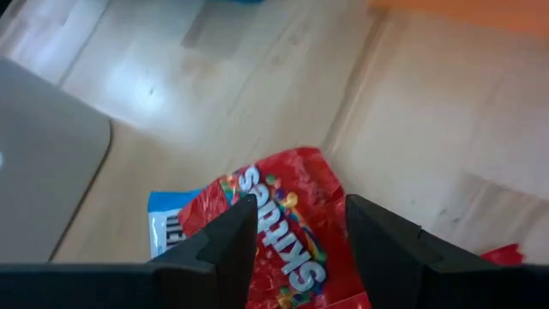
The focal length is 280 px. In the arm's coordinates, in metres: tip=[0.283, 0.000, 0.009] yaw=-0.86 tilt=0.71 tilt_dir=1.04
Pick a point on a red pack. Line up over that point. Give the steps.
Red pack: at (283, 227)
Going straight down, the gripper lands at: (306, 208)
Offset right in the picture: about -0.011 m
Offset up in the picture: about -0.008 m
Picture right, in the arm's axes = (cos(yaw), sin(yaw)) = (cos(-0.86), sin(-0.86)) = (0.652, -0.758)
Picture up, in the arm's axes = (-sin(yaw), cos(yaw)) = (0.758, 0.652)
Move = offset right * picture right + offset up * picture up = -0.011 * (0.652, -0.758) + (-0.008) * (0.758, 0.652) = (-0.013, 0.003) m
Goal = tip + move = (0.283, 0.000) + (-0.013, 0.003) = (0.270, 0.003) m
Distance to move = sqrt((-0.013)^2 + 0.003^2) = 0.013 m
Lined up before moving (within 0.02 m)? 0.013 < 0.02, so yes
